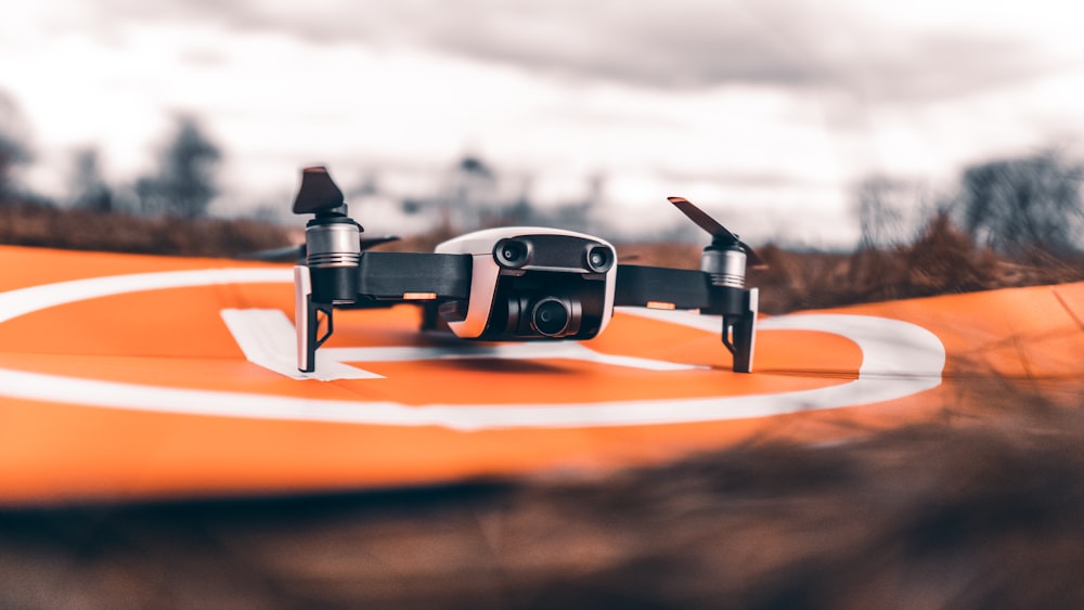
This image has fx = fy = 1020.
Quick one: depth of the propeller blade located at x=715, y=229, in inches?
Maybe 16.7 in.
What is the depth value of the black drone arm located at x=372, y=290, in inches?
The depth is 15.0 in.
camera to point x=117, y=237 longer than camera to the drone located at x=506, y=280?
yes
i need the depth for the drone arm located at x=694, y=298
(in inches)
16.5 in, roughly.
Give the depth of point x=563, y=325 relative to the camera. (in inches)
That's 15.3 in.
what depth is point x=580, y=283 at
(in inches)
That's 15.5 in.
